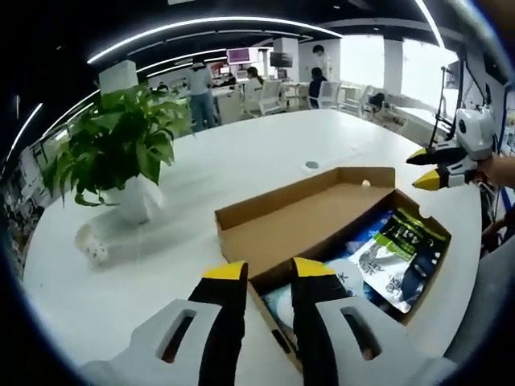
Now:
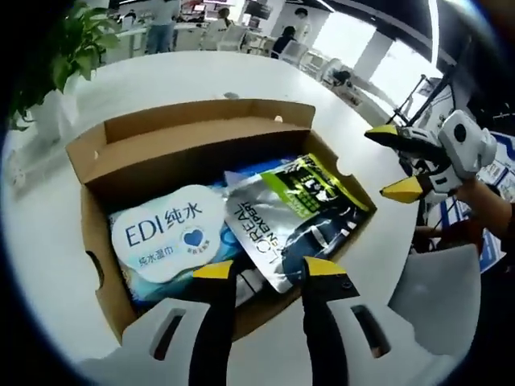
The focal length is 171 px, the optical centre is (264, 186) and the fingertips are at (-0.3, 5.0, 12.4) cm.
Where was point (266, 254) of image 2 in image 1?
[392, 292]
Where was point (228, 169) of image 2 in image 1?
[348, 240]
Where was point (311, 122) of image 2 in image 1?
[394, 182]
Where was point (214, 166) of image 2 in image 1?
[337, 240]
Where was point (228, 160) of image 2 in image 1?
[346, 233]
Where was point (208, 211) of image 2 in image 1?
[351, 276]
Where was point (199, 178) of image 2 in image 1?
[331, 251]
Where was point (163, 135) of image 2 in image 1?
[280, 218]
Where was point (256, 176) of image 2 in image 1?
[371, 240]
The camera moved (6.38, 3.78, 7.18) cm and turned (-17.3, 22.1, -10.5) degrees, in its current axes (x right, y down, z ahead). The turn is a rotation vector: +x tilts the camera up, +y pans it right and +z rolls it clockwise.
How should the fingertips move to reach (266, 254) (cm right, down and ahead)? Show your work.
Match in image 1: (392, 292)
Lens distortion: too large to triangulate
Depth ≈ 13.5 cm
Right of the camera ≈ 0.1 cm
Down from the camera ≈ 5.6 cm
From the fingertips = (right, down, depth) - fingertips = (0.1, 5.6, 13.5) - (-0.3, 5.0, 12.4) = (0.4, 0.6, 1.1) cm
Between the fingers? maybe
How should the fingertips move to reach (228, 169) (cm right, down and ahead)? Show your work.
Match in image 1: (348, 240)
Lens distortion: too large to triangulate
Depth ≈ 19.9 cm
Right of the camera ≈ -4.4 cm
Down from the camera ≈ -2.1 cm
From the fingertips = (right, down, depth) - fingertips = (-4.4, -2.1, 19.9) - (-0.3, 5.0, 12.4) = (-4.1, -7.1, 7.5) cm
Between the fingers? no
